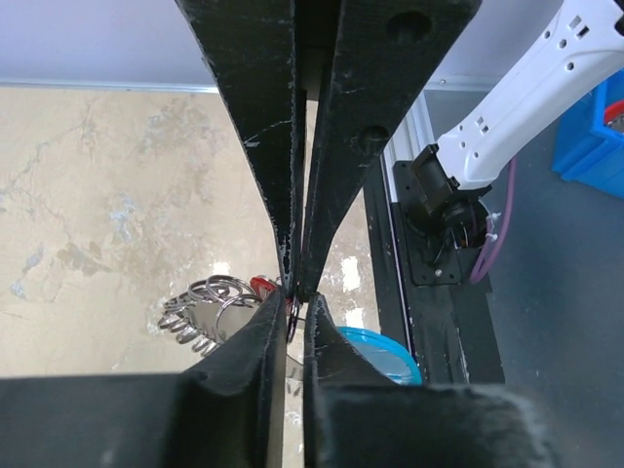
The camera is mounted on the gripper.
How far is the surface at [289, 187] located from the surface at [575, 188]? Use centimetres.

About 66.5 centimetres.

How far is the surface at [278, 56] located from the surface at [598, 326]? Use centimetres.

About 62.0 centimetres.

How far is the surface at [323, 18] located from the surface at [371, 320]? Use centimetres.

About 45.5 centimetres.

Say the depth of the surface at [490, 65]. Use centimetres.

About 67.4 centimetres.

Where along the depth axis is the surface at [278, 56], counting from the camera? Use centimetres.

About 7.6 centimetres.

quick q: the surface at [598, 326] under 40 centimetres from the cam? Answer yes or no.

No.

